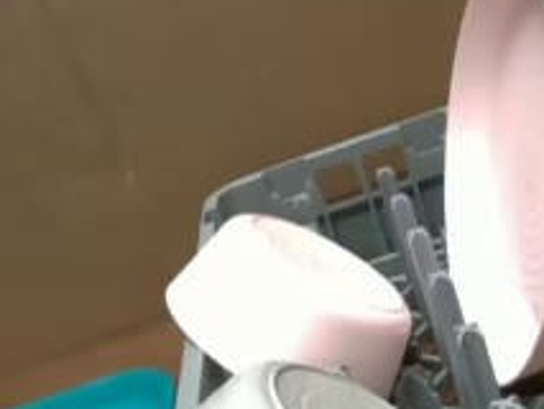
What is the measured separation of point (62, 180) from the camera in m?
0.624

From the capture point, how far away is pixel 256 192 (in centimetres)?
55.9

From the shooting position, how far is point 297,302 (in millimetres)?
348

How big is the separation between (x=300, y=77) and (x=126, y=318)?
0.235m

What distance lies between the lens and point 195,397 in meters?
0.312

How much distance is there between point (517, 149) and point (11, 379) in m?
0.446

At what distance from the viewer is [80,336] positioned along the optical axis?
670mm

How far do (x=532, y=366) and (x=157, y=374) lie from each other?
0.292 metres

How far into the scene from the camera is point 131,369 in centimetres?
54.8

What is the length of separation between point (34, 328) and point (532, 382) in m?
0.434

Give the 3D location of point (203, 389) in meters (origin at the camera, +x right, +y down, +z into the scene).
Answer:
(-0.027, 0.073, 0.322)

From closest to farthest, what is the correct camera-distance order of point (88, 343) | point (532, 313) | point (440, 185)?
point (532, 313), point (440, 185), point (88, 343)

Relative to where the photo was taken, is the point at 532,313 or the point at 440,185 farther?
the point at 440,185

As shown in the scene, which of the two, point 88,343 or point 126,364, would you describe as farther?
point 88,343

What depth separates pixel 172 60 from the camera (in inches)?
23.28

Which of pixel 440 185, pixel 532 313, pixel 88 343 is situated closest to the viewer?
pixel 532 313

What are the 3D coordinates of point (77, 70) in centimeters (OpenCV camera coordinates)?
(-13.5, -9.2, 59.6)

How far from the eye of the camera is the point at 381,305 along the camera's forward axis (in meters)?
0.373

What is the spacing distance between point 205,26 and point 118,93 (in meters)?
0.078

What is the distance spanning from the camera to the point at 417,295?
1.646ft

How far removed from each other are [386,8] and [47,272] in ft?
1.056

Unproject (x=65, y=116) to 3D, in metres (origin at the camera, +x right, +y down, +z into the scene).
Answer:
(-0.147, -0.061, 0.607)
